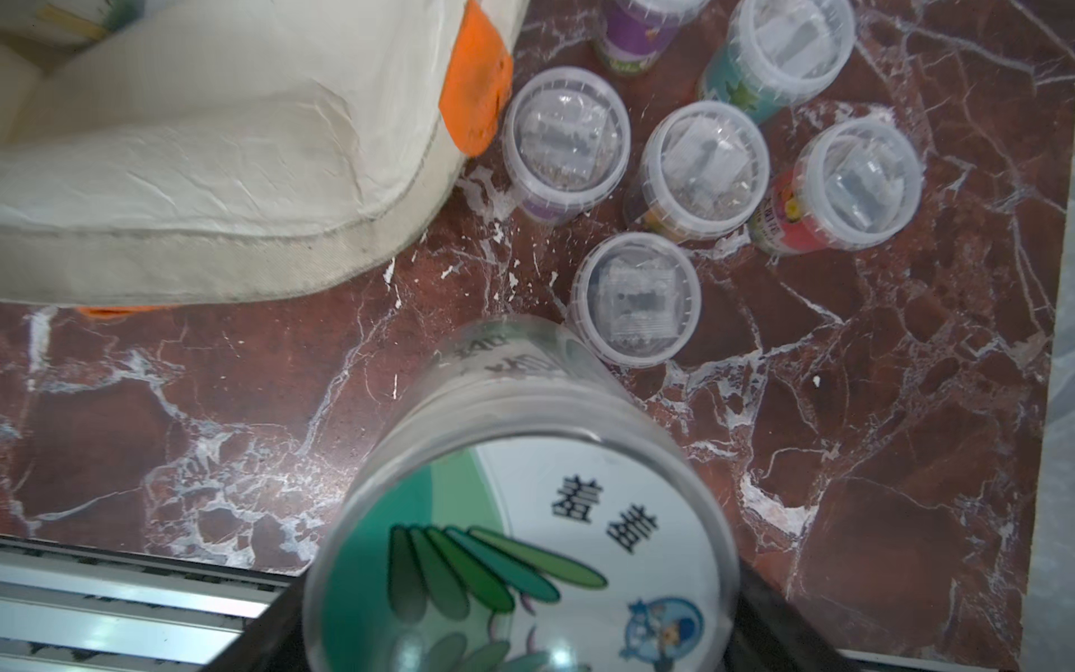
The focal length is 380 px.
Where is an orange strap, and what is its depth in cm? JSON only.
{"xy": [476, 94], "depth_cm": 14.4}
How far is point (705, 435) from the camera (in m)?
0.28
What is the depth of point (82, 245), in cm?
14.3
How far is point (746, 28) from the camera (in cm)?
21.5
